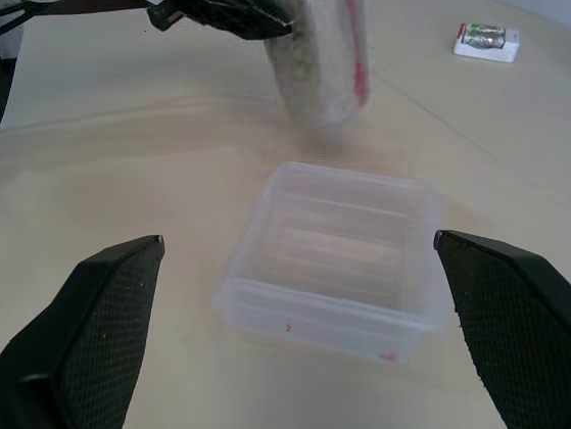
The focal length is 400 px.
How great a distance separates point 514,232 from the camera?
27.8 cm

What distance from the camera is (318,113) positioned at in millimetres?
232

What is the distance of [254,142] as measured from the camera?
349mm

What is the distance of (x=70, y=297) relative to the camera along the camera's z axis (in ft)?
0.211

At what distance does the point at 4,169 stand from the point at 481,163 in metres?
0.386

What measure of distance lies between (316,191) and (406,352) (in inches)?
4.61

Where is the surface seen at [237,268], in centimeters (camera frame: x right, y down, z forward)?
(-2.7, 3.0, 22.4)

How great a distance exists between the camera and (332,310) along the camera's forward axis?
0.188m

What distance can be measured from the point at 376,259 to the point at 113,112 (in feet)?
0.928

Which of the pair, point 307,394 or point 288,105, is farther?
point 288,105

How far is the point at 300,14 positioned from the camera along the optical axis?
19.3cm

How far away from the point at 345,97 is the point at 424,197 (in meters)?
0.085

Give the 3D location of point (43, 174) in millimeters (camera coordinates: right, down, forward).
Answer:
(-188, -32, 303)

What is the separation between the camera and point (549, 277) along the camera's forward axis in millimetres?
71

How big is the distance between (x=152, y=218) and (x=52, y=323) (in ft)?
0.721

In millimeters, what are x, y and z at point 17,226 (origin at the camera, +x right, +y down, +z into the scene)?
(-178, 8, 260)

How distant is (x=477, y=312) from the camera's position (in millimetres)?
85

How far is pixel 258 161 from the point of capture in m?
0.327

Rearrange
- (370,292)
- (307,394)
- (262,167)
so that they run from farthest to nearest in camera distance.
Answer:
(262,167) → (370,292) → (307,394)

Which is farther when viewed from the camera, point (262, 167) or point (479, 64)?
point (479, 64)

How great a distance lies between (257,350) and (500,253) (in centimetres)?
14.8

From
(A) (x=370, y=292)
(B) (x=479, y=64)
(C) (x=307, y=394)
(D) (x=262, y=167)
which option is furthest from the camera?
(B) (x=479, y=64)

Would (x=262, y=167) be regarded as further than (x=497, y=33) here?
No
